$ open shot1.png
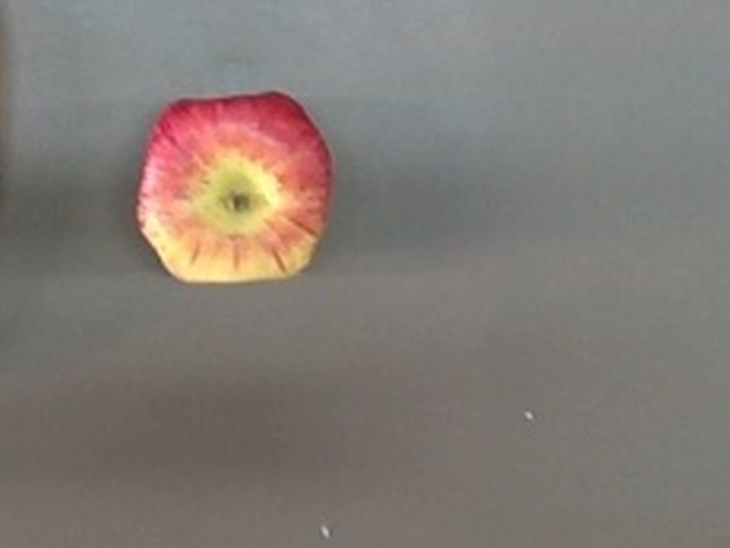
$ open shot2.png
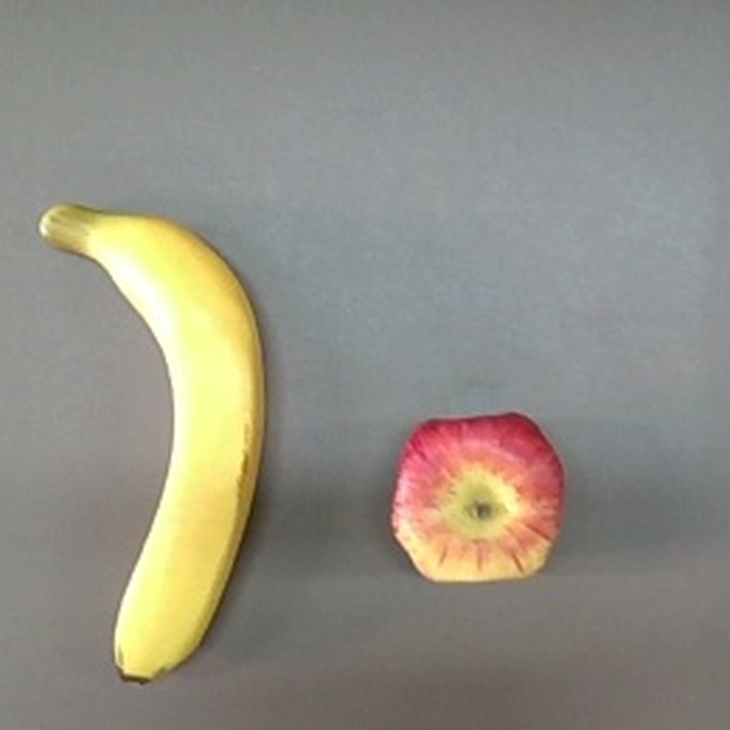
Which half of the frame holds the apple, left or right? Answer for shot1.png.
left
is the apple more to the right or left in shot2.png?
right
